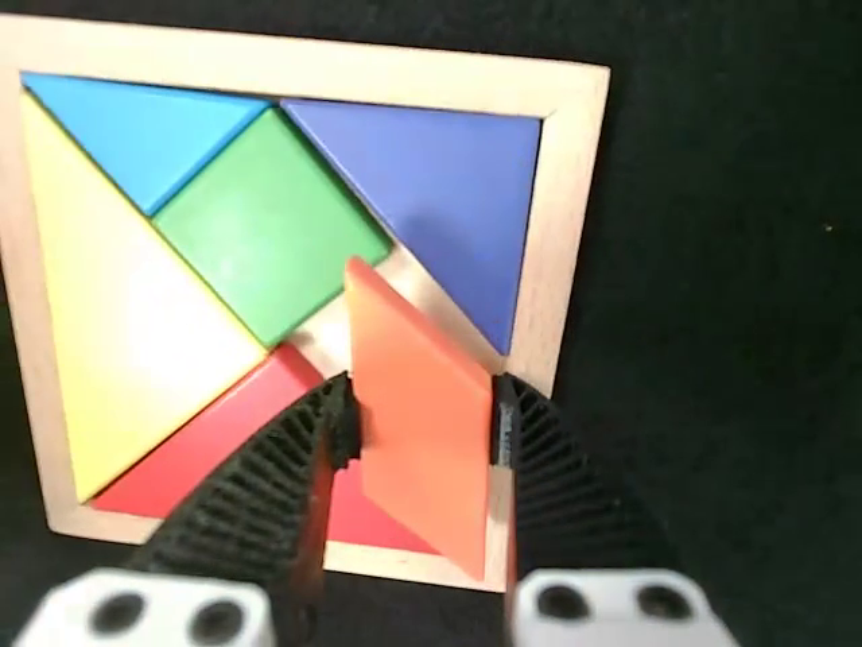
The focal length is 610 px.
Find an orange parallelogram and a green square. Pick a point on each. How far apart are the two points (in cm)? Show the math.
Orange parallelogram: at (418, 457), depth ≈ 12.5 cm
Green square: at (270, 224), depth ≈ 12.8 cm
Gap in the image plane ≈ 5.7 cm
Depth gap = 12.8 − 12.5 = 0.3 cm
Distance = √(gap in the image plane² + depth gap²) = √(5.7² + 0.3²) = 5.7 cm
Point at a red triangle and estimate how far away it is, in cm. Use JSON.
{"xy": [224, 433], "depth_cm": 14.6}
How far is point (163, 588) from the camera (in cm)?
7.5
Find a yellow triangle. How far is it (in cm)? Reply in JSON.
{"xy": [121, 324], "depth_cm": 13.9}
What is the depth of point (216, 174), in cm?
12.5
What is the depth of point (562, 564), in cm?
8.2
